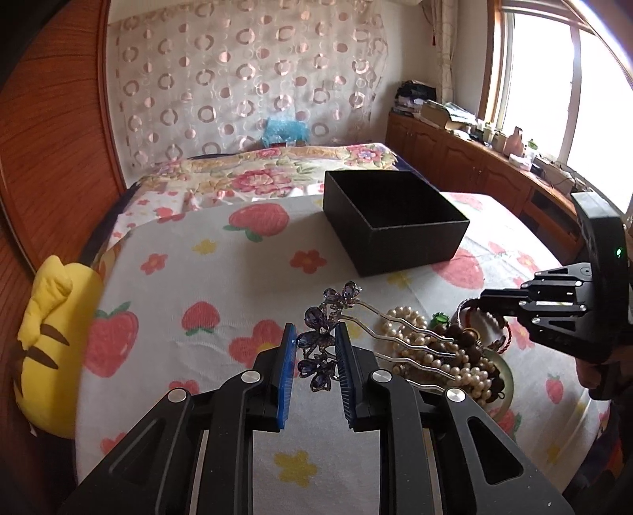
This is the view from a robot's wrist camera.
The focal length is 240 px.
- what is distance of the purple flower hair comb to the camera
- 12.4cm
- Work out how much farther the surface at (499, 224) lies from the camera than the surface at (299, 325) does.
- 14.8cm
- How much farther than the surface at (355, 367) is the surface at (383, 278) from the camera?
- 14.8cm
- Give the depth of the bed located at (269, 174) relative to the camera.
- 107.4cm
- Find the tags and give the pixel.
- I can't find the tags in this picture.
